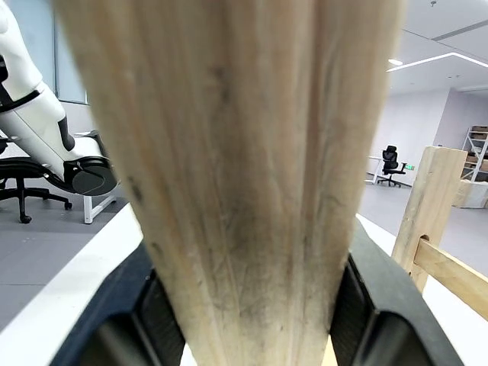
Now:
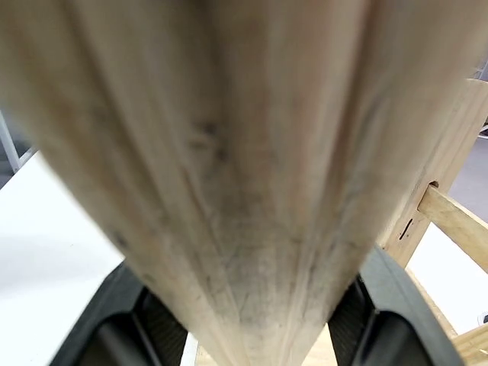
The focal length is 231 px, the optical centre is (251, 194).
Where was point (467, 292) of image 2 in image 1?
out of view
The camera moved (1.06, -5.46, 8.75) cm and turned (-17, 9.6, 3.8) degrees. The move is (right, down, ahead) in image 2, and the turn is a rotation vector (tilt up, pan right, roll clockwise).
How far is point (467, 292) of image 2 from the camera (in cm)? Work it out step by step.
Match in image 1: out of view, so can't triangulate
Depth by eye: about 29.5 cm
